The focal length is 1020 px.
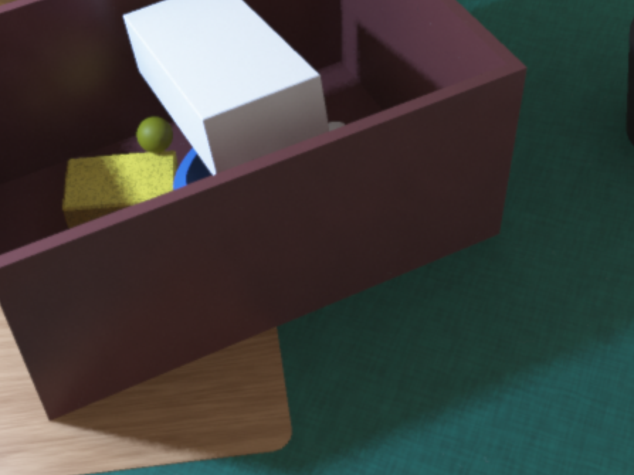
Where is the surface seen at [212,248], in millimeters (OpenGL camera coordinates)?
(-70, -8, -676)

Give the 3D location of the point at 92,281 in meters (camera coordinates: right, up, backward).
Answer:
(-0.143, -0.028, -0.642)

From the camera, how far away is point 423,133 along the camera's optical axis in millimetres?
697

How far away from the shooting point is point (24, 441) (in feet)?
2.331

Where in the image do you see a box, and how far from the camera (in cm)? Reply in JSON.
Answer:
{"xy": [226, 77], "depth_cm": 69.3}

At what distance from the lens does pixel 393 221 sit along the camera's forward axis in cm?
75.1

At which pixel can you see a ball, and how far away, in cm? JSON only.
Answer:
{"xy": [155, 135], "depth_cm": 83.1}

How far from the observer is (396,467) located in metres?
0.695

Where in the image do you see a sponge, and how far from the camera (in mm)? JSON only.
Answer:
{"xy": [115, 183], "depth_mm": 829}

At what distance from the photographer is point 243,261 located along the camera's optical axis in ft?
2.298

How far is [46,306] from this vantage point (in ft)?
2.093

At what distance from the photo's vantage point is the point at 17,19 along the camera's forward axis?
0.775m

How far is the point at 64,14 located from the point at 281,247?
0.267 m

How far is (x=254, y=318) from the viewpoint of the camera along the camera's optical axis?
75.2 centimetres
